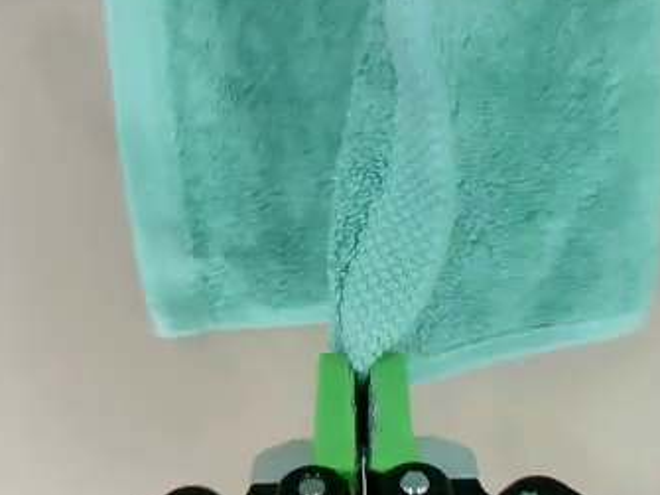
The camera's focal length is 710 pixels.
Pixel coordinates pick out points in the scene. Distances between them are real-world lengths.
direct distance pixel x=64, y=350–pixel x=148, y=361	0.034 m
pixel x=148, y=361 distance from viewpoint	0.258 m
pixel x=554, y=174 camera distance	0.221 m
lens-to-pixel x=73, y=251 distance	0.246 m
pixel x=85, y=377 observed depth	0.260 m
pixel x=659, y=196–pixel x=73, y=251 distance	0.209 m
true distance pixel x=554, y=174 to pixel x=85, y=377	0.185 m
